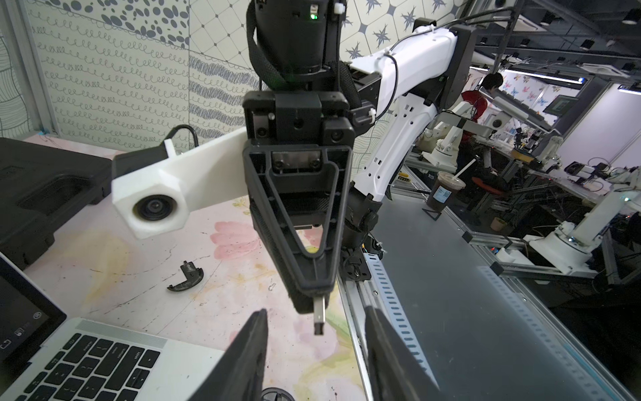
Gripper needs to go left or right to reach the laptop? Going by the photo, left.
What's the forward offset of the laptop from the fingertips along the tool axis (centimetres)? Around 8.3 centimetres forward.
